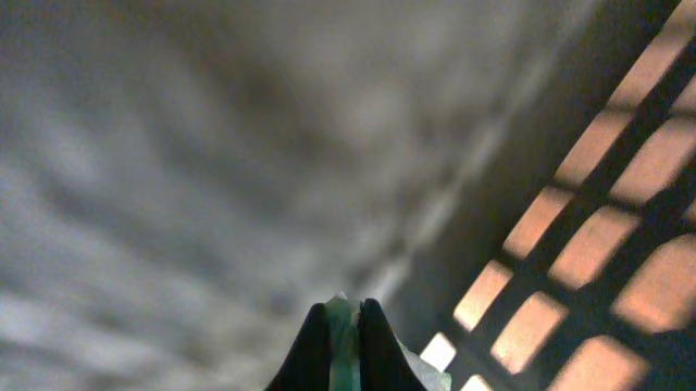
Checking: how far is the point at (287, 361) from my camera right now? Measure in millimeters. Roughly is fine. ~66 millimeters.
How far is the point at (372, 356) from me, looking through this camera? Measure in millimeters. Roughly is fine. ~68 millimeters.
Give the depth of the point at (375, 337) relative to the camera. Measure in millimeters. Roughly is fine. ~75 millimeters.
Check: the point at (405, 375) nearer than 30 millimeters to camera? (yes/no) No.
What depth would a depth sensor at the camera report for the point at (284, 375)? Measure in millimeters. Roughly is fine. ~62 millimeters.
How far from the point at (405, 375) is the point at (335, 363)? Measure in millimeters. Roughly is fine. ~23 millimeters.
